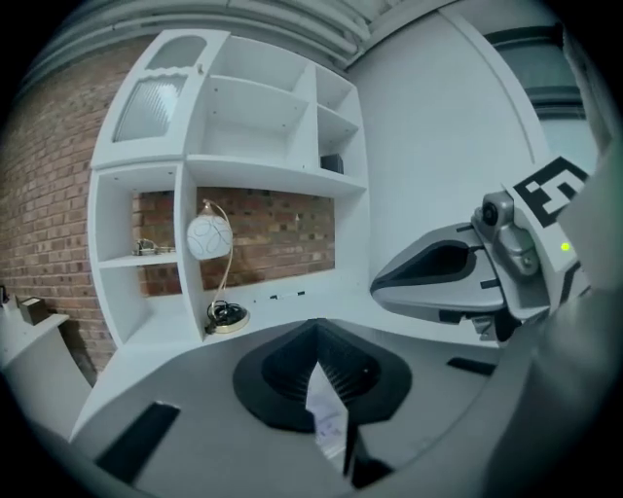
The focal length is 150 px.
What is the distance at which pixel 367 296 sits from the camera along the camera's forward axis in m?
0.664

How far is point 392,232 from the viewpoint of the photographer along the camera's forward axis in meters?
0.861

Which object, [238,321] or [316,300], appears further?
[316,300]

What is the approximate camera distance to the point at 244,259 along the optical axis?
64.4 centimetres

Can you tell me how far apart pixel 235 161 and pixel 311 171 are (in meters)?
0.244

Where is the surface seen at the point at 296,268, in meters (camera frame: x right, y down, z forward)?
(-0.091, 0.117, 0.790)

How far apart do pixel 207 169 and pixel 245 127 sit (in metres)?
0.353

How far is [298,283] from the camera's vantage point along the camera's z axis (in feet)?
2.326

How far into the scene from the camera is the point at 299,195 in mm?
766

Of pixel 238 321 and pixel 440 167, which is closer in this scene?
pixel 238 321

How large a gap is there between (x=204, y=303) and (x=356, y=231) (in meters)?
0.713

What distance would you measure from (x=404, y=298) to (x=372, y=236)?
96.5 centimetres

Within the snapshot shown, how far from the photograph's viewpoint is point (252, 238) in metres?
0.658

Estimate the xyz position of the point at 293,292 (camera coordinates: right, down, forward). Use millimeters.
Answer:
(-96, 218, 695)

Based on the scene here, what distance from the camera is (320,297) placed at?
66.9 centimetres

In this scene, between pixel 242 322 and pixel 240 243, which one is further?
pixel 240 243

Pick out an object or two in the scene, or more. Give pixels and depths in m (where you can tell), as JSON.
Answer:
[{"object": "globe lamp", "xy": [211, 237], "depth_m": 0.322}, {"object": "book", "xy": [325, 424]}]

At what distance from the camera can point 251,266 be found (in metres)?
0.664
